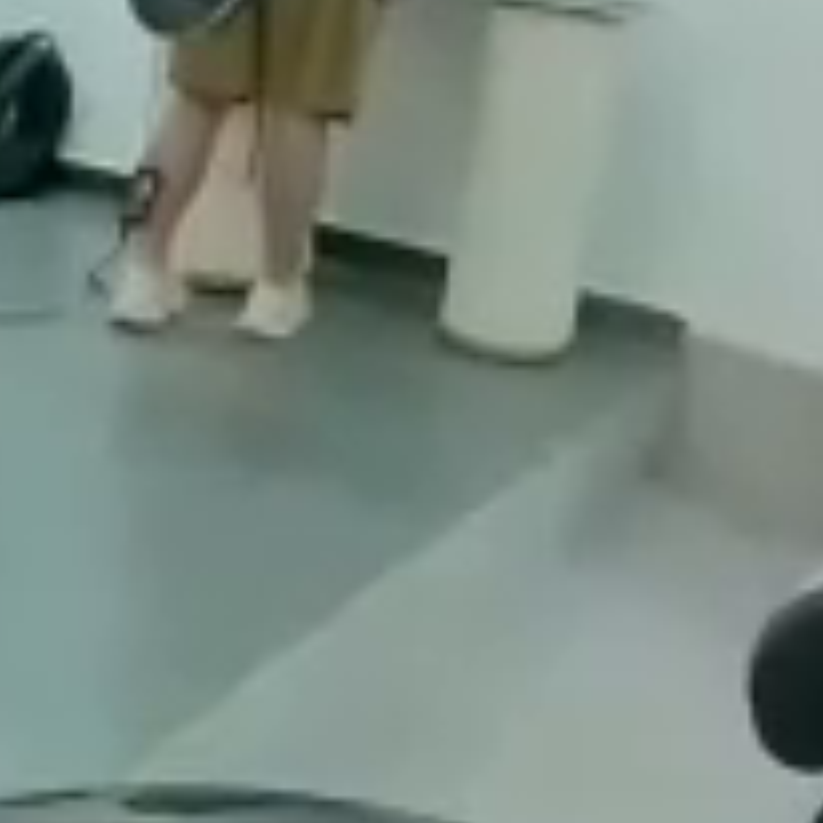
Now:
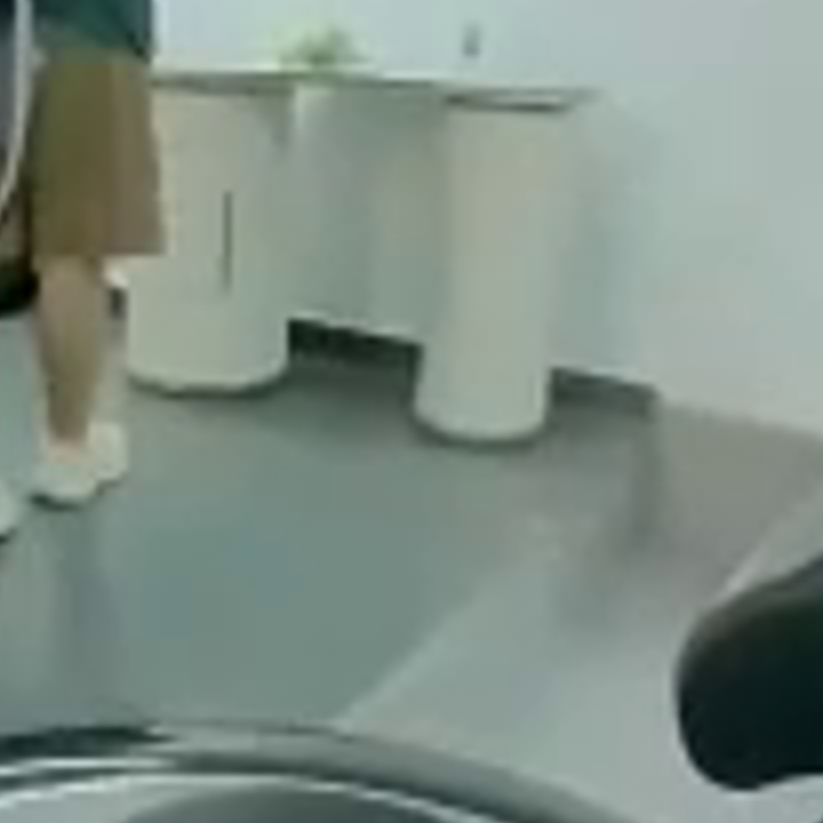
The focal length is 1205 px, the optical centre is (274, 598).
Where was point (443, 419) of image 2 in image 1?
[467, 331]
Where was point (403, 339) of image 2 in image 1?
[432, 249]
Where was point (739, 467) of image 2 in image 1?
[767, 404]
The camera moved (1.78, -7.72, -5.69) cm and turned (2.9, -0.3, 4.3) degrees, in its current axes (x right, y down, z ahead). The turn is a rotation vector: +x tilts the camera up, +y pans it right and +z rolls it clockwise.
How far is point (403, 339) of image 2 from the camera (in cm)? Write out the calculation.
Match in image 1: (432, 249)
Lens distortion: too large to triangulate
Depth by eye ≈ 295.8 cm
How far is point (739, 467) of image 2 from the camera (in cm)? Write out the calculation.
Match in image 1: (767, 404)
Lens distortion: too large to triangulate
Depth by eye ≈ 255.9 cm
